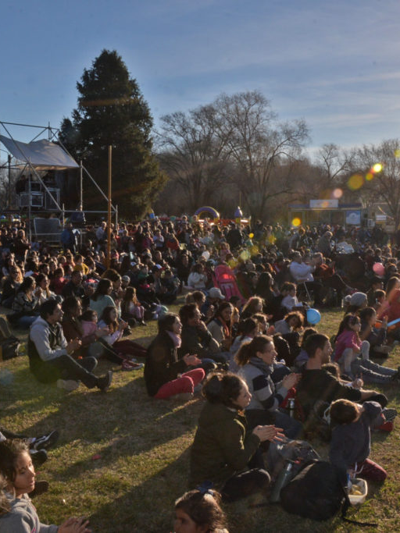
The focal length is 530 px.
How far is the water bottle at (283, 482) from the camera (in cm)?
448.8
